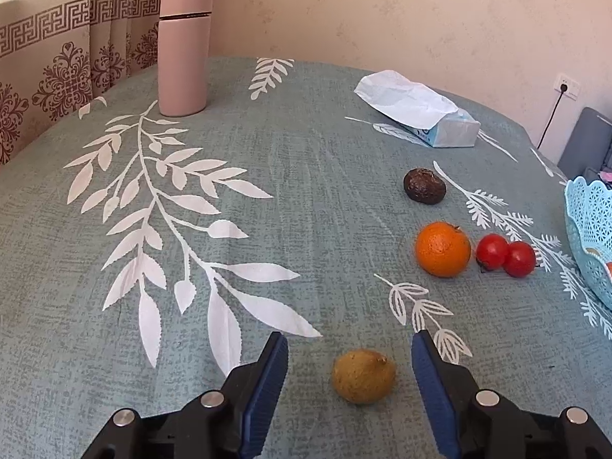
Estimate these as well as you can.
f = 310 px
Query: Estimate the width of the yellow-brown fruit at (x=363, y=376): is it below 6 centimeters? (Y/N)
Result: Y.
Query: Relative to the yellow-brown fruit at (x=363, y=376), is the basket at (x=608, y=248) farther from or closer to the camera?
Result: Farther.
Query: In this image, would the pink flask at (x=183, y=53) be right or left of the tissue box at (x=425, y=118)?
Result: Left.
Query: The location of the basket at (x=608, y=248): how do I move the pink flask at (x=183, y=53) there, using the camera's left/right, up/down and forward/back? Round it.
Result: Right: 52 centimeters, down: 22 centimeters, forward: 3 centimeters.
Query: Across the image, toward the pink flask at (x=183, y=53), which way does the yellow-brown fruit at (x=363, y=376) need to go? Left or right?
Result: Left.
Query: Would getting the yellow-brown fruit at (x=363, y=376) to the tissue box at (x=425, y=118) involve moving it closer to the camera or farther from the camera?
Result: Farther.
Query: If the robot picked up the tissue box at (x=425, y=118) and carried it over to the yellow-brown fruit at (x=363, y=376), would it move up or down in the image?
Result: Down.
